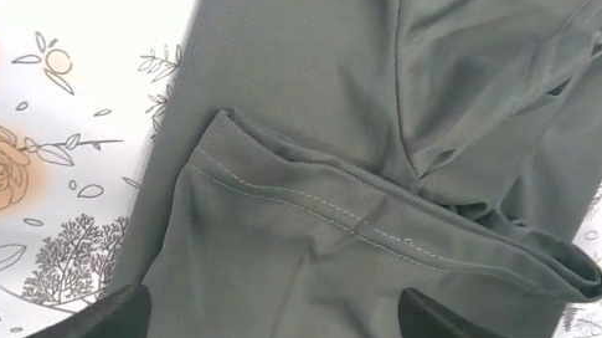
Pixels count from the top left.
[request] Check: the cloth @ [431, 97] lies to the left of the end effector?
[reply] no
[request] Along the gripper's forward direction, how far do the fingertips have left to the cloth @ [431, 97]?
[reply] Roughly 9.0 centimetres ahead of the tips.
